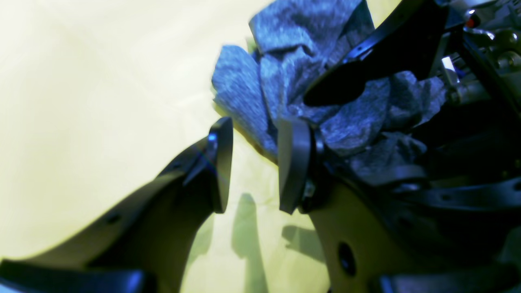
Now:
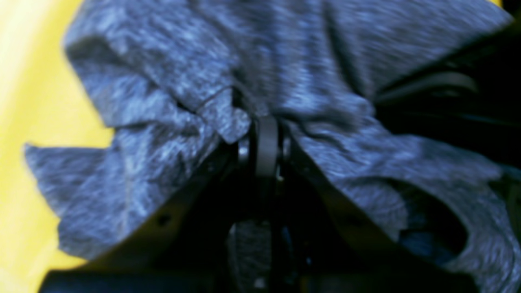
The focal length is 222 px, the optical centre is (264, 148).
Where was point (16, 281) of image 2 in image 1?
[175, 94]
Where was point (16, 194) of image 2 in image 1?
[190, 56]
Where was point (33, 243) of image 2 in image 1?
[190, 80]
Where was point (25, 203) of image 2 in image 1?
[193, 61]
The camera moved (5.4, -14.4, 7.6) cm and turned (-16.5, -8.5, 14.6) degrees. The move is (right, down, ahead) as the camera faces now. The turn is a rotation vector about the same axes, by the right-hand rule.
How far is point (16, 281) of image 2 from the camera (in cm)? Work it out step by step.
Same point in image 1: (175, 94)
Lens distortion: too large to triangulate
Depth ~ 10.1 cm
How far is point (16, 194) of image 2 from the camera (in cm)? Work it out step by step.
Same point in image 1: (190, 56)
Lens distortion: too large to triangulate
Depth ~ 10.4 cm
